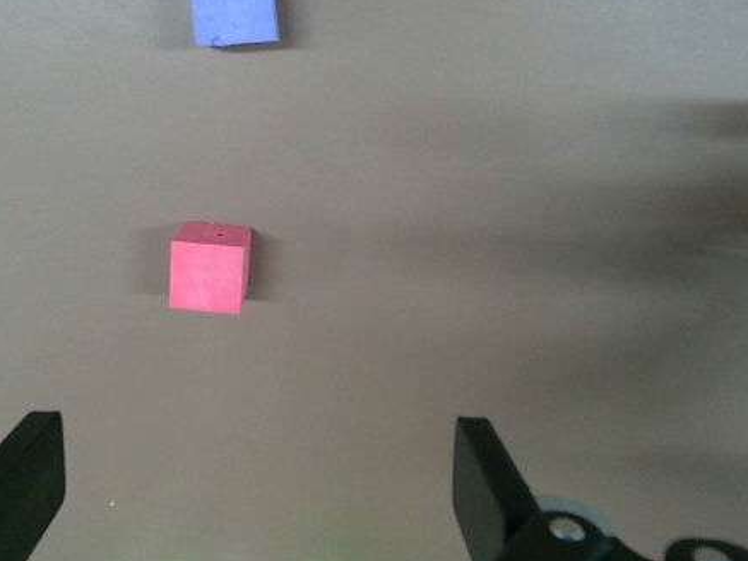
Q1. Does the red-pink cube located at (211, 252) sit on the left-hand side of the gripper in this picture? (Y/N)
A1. Y

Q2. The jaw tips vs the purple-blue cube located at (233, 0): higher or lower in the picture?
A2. lower

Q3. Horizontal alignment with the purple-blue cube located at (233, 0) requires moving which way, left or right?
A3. left

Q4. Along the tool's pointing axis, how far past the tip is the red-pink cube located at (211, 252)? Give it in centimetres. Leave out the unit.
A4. 37.6

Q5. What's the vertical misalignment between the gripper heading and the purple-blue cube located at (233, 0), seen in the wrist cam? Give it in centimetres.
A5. up: 18.4

